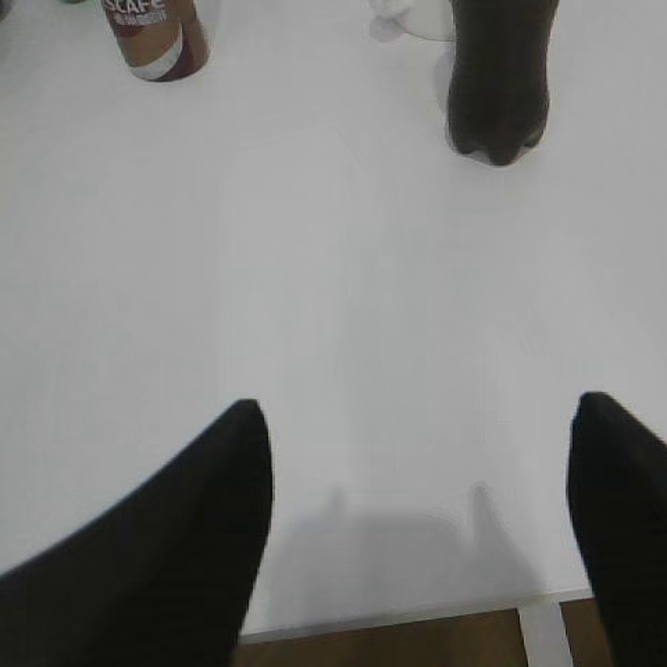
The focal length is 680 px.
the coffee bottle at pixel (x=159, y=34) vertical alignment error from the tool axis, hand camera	up by 52 mm
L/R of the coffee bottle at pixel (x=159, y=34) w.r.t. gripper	left
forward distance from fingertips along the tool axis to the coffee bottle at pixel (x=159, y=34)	347 mm
